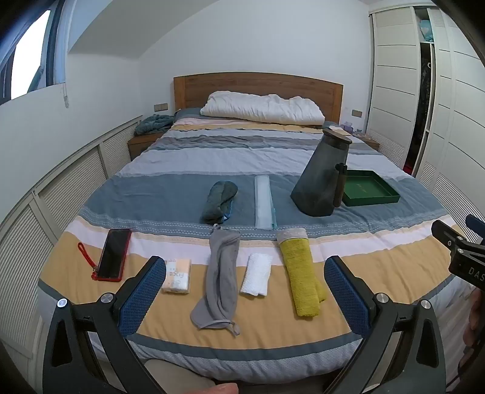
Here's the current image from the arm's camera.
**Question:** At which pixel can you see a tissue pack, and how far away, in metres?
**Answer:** (177,276), 0.32 metres

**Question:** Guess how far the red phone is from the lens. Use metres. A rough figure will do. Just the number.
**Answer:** 0.34

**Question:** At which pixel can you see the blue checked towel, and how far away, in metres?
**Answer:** not in this picture

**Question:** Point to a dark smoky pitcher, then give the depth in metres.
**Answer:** (323,179), 0.46 metres

